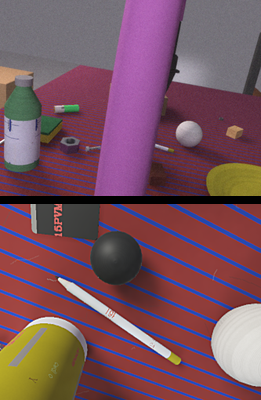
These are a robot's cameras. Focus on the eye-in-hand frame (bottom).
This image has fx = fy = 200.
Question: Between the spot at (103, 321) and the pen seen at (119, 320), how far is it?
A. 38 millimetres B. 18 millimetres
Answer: B. 18 millimetres

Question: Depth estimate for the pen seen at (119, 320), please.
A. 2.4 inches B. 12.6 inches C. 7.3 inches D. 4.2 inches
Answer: C. 7.3 inches

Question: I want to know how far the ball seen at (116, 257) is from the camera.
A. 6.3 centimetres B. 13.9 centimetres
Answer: B. 13.9 centimetres

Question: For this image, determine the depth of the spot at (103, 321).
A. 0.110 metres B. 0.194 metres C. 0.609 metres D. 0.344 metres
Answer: B. 0.194 metres

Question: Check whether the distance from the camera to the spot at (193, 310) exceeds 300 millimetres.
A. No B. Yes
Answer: A. No

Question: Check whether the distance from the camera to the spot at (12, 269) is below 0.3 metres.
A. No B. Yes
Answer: B. Yes

